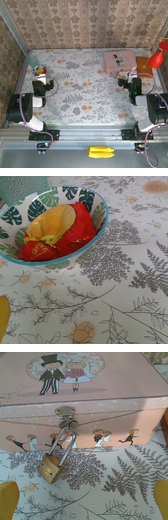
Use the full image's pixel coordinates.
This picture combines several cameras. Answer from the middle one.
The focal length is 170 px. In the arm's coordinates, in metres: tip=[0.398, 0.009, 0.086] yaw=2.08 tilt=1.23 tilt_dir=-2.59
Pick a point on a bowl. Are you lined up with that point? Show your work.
Bowl: pixel (11, 216)
Spot straight below the gripper: (101, 337)
Gap right in the picture ≈ -0.096 m
Gap up in the picture ≈ 0.120 m
Picture right, in the arm's axes = (cos(yaw), sin(yaw)) = (cos(2.08), sin(2.08)) = (-0.487, 0.873)
Picture up, in the arm's axes = (-sin(yaw), cos(yaw)) = (-0.873, -0.487)
Move = gap right × picture right + gap up × picture up = -0.096 × (-0.487, 0.873) + 0.120 × (-0.873, -0.487) = (-0.058, -0.142) m
Target = tip + move = (0.398, 0.009) + (-0.058, -0.142) = (0.340, -0.133) m
Length of the move = √((-0.058)² + (-0.142)²) = 0.153 m
Lined up (within 0.02 m)? 0.153 ≥ 0.02, so no
